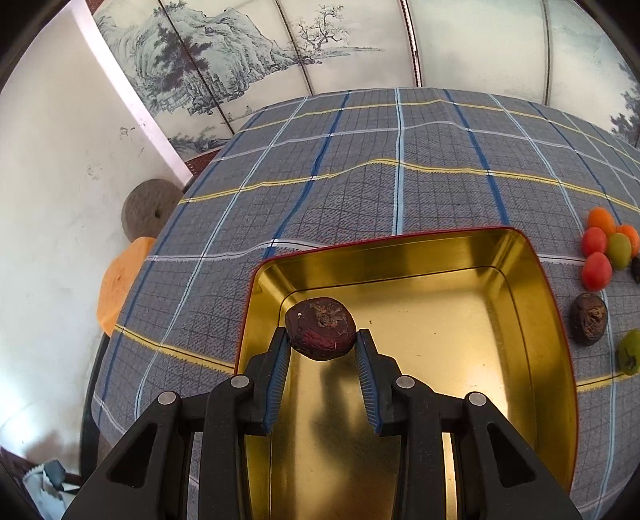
Can you measure the round grey stone disc @ x=147, y=208 to the dark wrinkled purple fruit @ x=321, y=327? Reply in plain English.
Straight-line distance, the round grey stone disc @ x=147, y=208 to the dark wrinkled purple fruit @ x=321, y=327: 151.3 centimetres.

Could you check which is nearer to the camera, the dark wrinkled purple fruit @ x=321, y=327 or the gold tin tray @ x=463, y=309? Use a full sentence.
In this photo, of the dark wrinkled purple fruit @ x=321, y=327 and the gold tin tray @ x=463, y=309, the one closer to the camera is the dark wrinkled purple fruit.

How far should the jaws open to grab the dark wrinkled purple fruit @ x=321, y=327? Use a full sentence.
The real-world width of the dark wrinkled purple fruit @ x=321, y=327 is close to 3.1 centimetres.

i need the depth for the round grey stone disc @ x=147, y=208
Use a full sentence.
From where the picture was taken, the round grey stone disc @ x=147, y=208 is about 115.3 centimetres away.

